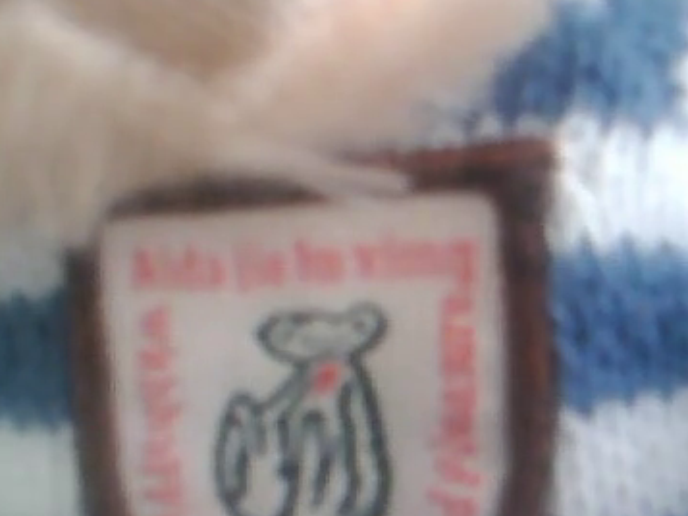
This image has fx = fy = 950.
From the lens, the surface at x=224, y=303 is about 7 cm away.
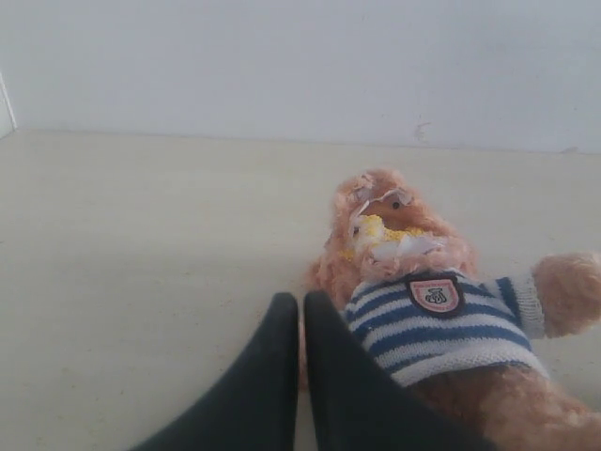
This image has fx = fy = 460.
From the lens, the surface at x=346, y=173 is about 59 cm away.
